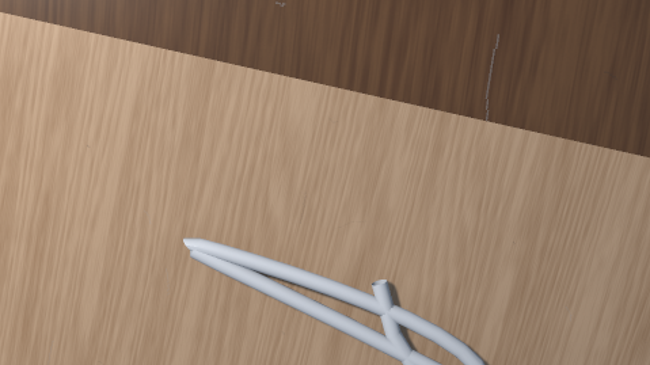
Estimate the true distance between pixel x=502, y=10 and pixel x=26, y=86. Reply in plain English.
Measured in 3D, the distance from pixel x=502, y=10 to pixel x=26, y=86 is 177 millimetres.

What's the range from the camera to pixel x=394, y=155? Reply in plain English.
Relative to the camera, pixel x=394, y=155 sits at a depth of 269 millimetres.

depth of pixel x=502, y=10
Reply in plain English.
Pixel x=502, y=10 lies at roughly 261 millimetres from the camera.

In this image, is pixel x=26, y=86 over 600 millimetres away from the camera? Yes or no?
no

What's the depth to pixel x=181, y=129? Reply in plain English.
Along the camera's viewing axis, pixel x=181, y=129 is 270 millimetres out.

Find the distance between pixel x=490, y=8 and the camera. Reply in plain English.
Pixel x=490, y=8 is at a depth of 261 millimetres.

